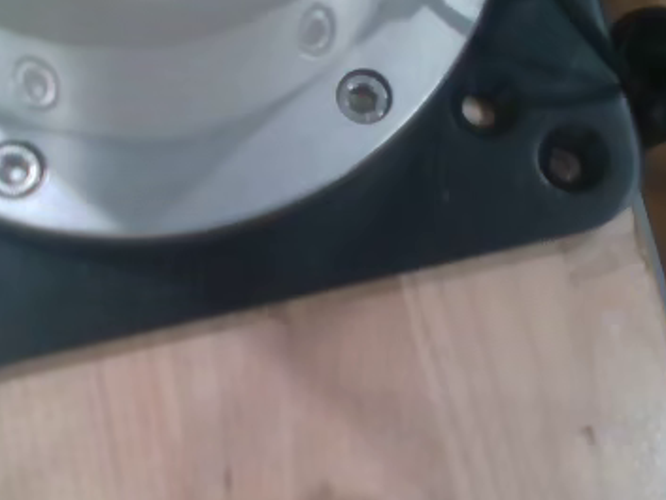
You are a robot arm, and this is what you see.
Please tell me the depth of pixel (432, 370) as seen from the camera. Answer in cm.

About 19.5 centimeters.

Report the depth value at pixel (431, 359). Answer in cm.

About 19.5 centimeters.

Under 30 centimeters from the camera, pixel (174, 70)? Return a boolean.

True

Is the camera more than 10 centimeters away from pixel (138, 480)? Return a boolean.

True

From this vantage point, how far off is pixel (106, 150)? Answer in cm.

About 13.8 centimeters.

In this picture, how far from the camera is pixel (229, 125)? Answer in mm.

About 137 millimeters.

